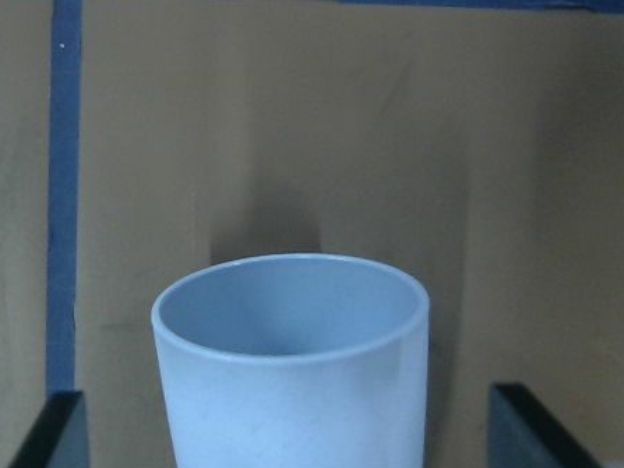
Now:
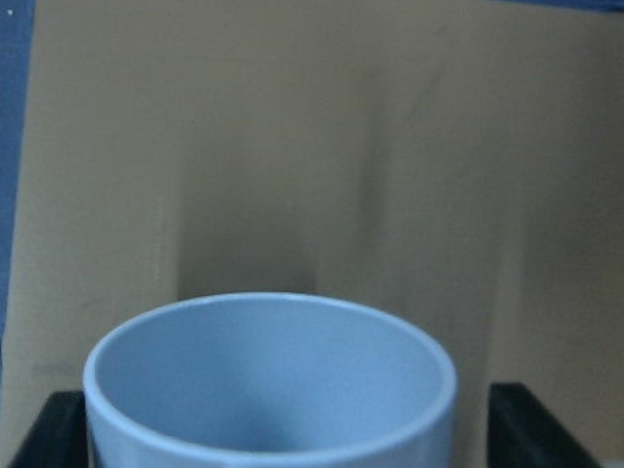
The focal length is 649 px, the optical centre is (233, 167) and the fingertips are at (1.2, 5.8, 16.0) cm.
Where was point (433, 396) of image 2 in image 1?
[411, 314]
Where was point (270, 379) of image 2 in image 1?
[288, 319]
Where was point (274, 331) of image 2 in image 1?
[289, 283]
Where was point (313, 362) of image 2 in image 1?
[322, 306]
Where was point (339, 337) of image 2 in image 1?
[341, 284]
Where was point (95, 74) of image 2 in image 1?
[134, 91]
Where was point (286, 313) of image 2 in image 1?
[298, 268]
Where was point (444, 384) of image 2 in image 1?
[420, 306]
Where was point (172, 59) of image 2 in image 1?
[194, 74]
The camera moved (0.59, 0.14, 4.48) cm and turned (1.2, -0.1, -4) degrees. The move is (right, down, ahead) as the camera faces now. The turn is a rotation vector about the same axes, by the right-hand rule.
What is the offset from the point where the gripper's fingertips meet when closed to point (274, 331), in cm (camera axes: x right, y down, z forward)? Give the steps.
In image 1: (289, 283)
Lens distortion: small
With the camera's turn undone = (289, 283) rotated by (-1.2, 0.1, 4) degrees = (282, 301)
Disparity in y = 301 - 331 = -30 px
Pixels from centre = 301 - 167 = 134 px
Depth = (focal length * move down - pixels from centre * move ahead) / disparity = (649 * 0.14 - 134 * 4.48) / (-30) = (90.86 - 600.32) / (-30) = -509.46 / (-30) = 17.0 cm
Right of the camera = (x - centre x) * depth / focal length = (274 - 233) * 17.0 / 649 = 1.1 cm
Down from the camera = (y - centre y) * depth / focal length = (331 - 167) * 17.0 / 649 = 4.3 cm
Offset = (right, down, depth) - fingertips = (1.1, 4.3, 17.0) - (1.2, 5.8, 16.0) = (-0.1, -1.5, 1.0) cm
Would the fingertips close on that exact spot? maybe
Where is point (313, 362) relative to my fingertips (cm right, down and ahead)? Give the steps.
In image 1: (322, 306)
Lens distortion: small
With the camera's turn undone = (322, 306) rotated by (-1.2, 0.1, 4) degrees = (313, 326)
Disparity in y = 326 - 362 = -36 px
Pixels from centre = 326 - 167 = 159 px
Depth = (focal length * move down - pixels from centre * move ahead) / disparity = (649 * 0.14 - 159 * 4.48) / (-36) = (90.86 - 712.32) / (-36) = -621.46 / (-36) = 17.3 cm
Right of the camera = (x - centre x) * depth / focal length = (313 - 233) * 17.3 / 649 = 2.1 cm
Down from the camera = (y - centre y) * depth / focal length = (362 - 167) * 17.3 / 649 = 5.2 cm
Offset = (right, down, depth) - fingertips = (2.1, 5.2, 17.3) - (1.2, 5.8, 16.0) = (0.9, -0.6, 1.3) cm
Would the fingertips close on that exact spot? maybe
